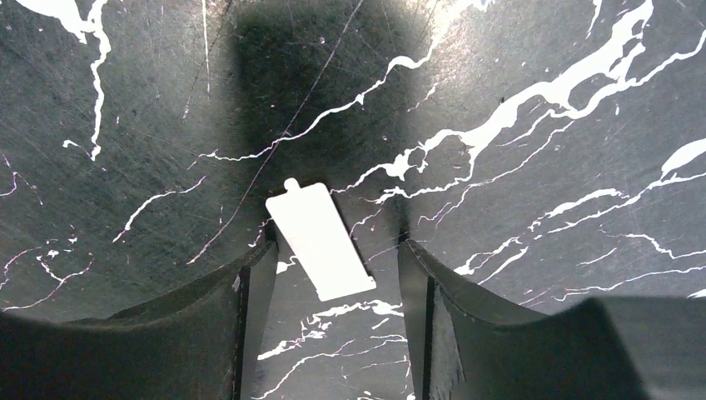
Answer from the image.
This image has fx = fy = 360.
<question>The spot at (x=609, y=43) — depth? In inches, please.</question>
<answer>4.2 in.</answer>
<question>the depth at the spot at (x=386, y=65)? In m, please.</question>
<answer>0.109 m.</answer>
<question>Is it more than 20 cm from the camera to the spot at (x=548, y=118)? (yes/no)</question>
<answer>No.</answer>
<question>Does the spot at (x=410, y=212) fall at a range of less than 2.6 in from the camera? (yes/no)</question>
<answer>No.</answer>
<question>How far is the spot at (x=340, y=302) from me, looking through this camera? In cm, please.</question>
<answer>17.5 cm.</answer>
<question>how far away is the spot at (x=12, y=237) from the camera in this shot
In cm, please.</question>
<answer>14.3 cm.</answer>
